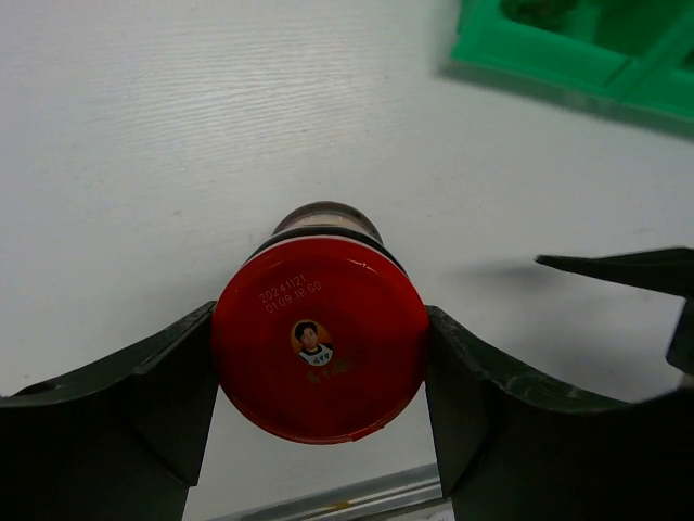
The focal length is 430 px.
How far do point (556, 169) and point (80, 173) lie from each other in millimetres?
321

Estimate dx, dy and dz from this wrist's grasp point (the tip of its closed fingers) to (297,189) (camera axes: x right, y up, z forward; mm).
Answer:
(-22, 66, 131)

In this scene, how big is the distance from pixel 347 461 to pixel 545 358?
176 millimetres

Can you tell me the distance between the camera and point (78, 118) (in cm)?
25.2

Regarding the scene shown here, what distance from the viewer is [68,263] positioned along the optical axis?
0.870 feet

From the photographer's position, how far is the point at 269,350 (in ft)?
0.41

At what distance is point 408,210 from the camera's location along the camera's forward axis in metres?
0.30

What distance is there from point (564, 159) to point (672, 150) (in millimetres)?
93

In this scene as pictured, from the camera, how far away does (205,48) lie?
0.840 feet

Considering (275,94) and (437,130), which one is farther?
(437,130)

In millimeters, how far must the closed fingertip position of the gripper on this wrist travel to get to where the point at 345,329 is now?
26

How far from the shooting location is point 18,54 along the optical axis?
241mm

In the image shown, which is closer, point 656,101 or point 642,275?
point 642,275

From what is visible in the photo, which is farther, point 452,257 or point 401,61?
point 452,257

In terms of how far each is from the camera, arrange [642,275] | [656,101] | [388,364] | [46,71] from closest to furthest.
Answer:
[388,364] < [642,275] < [46,71] < [656,101]

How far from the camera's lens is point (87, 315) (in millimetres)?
273

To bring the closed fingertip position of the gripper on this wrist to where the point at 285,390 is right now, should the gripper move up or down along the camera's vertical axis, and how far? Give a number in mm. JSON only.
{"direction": "down", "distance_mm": 21}

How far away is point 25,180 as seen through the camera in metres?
0.25

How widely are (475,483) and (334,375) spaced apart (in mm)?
53

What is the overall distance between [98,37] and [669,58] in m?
0.33

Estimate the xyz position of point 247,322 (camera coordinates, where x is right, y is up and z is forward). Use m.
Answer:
(-0.026, -0.017, 0.123)

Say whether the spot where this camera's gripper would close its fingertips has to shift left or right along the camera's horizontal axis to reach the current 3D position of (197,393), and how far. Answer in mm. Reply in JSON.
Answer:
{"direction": "left", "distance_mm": 33}

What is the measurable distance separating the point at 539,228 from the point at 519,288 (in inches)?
1.84

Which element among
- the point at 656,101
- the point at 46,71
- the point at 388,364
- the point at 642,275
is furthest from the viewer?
the point at 656,101

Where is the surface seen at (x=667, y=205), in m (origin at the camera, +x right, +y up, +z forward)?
(0.258, 0.046, 0.330)

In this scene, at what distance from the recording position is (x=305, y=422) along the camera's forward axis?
5.09 inches

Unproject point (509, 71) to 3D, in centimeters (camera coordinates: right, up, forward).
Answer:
(10.4, 11.8, 25.7)
